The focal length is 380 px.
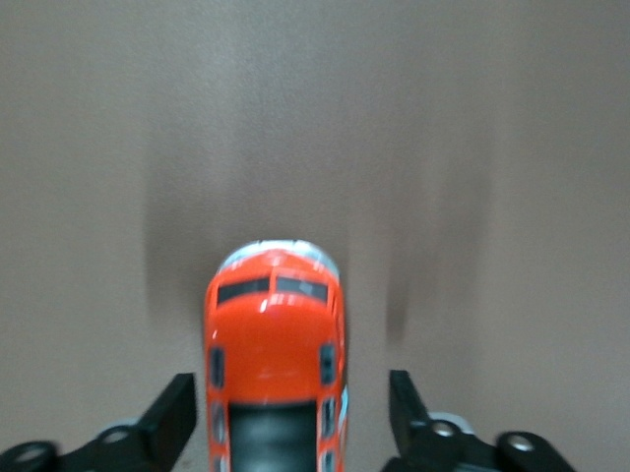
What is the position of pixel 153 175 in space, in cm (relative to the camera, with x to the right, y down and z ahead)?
(-6.7, -2.6, 15.5)

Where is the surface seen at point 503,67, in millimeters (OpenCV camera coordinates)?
(78, -73, 159)

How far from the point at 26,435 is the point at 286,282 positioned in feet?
0.449

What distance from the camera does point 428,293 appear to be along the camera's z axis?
6.62 inches

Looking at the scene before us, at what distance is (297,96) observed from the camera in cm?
15.5

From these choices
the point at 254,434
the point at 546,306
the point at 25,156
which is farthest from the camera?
the point at 546,306

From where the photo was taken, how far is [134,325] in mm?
161

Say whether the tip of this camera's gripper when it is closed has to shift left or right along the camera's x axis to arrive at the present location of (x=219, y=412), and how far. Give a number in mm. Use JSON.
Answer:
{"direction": "left", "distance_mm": 24}

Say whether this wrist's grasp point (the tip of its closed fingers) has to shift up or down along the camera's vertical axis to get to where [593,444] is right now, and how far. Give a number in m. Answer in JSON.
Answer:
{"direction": "down", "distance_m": 0.036}

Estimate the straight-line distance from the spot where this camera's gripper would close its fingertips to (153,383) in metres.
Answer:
0.061

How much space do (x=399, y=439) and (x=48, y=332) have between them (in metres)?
0.147

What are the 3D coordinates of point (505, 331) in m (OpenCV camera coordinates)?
(0.085, 0.042, 0.172)

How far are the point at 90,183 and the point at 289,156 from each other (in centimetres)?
8.2

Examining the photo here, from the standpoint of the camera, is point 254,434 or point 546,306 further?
point 546,306

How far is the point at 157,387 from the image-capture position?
0.165m

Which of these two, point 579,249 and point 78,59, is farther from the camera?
point 579,249

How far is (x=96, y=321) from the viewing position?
16.0cm

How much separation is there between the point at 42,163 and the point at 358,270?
13.6 centimetres

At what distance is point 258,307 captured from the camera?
0.420 feet

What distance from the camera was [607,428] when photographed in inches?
7.13

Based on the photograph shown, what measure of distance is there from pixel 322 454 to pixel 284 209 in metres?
0.094

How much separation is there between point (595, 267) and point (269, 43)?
0.568 feet

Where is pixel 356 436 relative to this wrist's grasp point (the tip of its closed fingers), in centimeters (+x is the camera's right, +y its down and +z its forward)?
(2.8, 2.7, 0.9)

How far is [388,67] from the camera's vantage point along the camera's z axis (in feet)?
0.513

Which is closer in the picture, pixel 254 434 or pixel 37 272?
pixel 254 434

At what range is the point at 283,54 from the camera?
15.3cm

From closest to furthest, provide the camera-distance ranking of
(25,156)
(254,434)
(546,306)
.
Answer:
(254,434) < (25,156) < (546,306)
